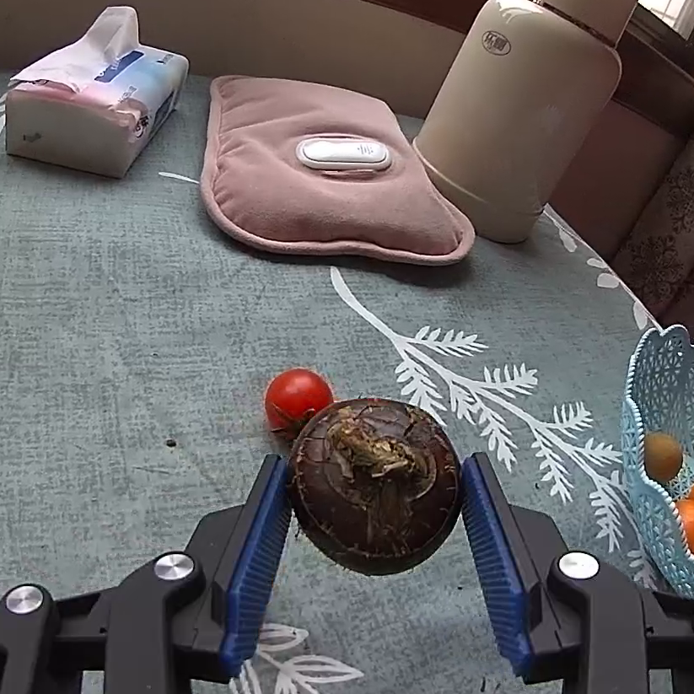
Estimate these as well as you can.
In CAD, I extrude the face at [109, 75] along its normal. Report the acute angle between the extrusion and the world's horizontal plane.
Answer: 84 degrees
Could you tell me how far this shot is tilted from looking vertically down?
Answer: 47 degrees
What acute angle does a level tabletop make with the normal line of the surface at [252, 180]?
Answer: 72 degrees
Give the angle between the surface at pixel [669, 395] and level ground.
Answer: 45 degrees
